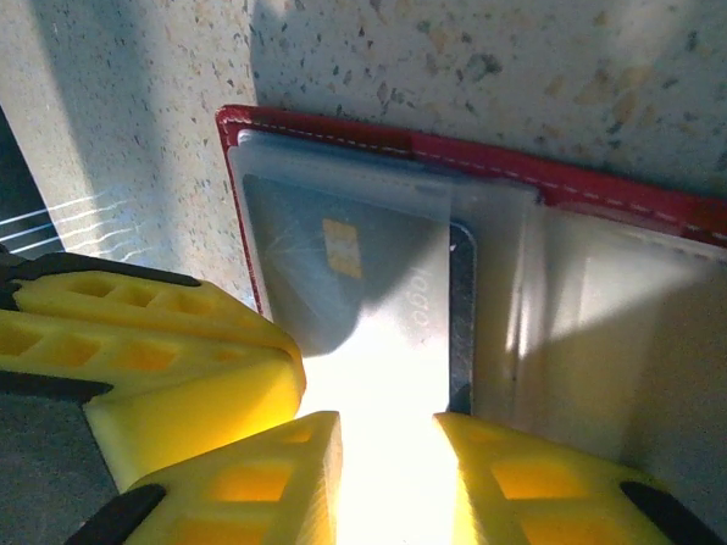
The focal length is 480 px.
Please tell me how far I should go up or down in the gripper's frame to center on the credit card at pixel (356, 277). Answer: up by 2.6 cm
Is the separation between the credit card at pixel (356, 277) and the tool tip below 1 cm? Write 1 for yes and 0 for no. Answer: 0
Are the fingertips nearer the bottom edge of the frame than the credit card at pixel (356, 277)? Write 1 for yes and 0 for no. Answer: 1
